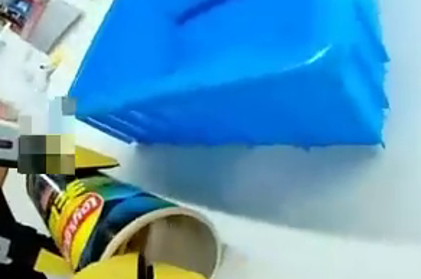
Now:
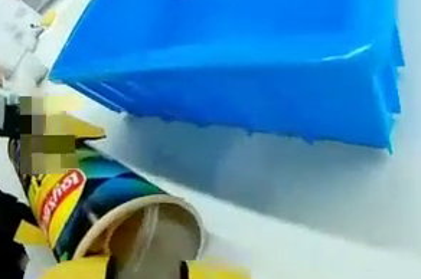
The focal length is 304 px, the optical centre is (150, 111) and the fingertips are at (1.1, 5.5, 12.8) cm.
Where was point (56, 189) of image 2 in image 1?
[76, 213]
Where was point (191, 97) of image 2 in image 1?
[191, 119]
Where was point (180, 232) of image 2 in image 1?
[196, 246]
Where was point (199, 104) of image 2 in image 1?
[200, 125]
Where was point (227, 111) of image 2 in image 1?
[227, 128]
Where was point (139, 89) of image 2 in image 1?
[144, 118]
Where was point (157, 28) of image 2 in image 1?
[161, 57]
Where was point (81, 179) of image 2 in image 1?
[99, 201]
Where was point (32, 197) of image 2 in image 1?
[52, 225]
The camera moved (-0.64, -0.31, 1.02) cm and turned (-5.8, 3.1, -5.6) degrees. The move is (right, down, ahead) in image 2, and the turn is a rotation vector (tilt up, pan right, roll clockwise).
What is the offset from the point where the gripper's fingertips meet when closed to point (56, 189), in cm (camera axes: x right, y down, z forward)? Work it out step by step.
Same point in image 1: (76, 213)
Lens distortion: too large to triangulate
Estimated depth ~ 13.9 cm
Right of the camera ~ -4.5 cm
Down from the camera ~ 3.8 cm
From the fingertips = (right, down, depth) - fingertips = (-4.5, 3.8, 13.9) - (1.1, 5.5, 12.8) = (-5.6, -1.7, 1.1) cm
Between the fingers? no
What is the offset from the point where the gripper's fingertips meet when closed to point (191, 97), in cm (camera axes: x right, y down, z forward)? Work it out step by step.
Same point in image 1: (191, 119)
Lens distortion: small
With the camera's turn undone = (191, 119) rotated by (5.8, -3.1, 5.6) degrees = (175, 91)
Disparity in x = 175 - 191 = -16 px
Pixels from centre = 175 - 150 = 25 px
Depth = (focal length * move right - pixels from centre * move ahead) / disparity = (304 * (-0.64) - 25 * 1.02) / (-16) = (-194.56 - 25.5) / (-16) = -220.06 / (-16) = 13.8 cm
Right of the camera = (x - centre x) * depth / focal length = (191 - 150) * 13.8 / 304 = 1.9 cm
Down from the camera = (y - centre y) * depth / focal length = (97 - 111) * 13.8 / 304 = -0.6 cm
From the fingertips = (right, down, depth) - fingertips = (1.9, -0.6, 13.8) - (1.1, 5.5, 12.8) = (0.8, -6.1, 1.0) cm
Between the fingers? no
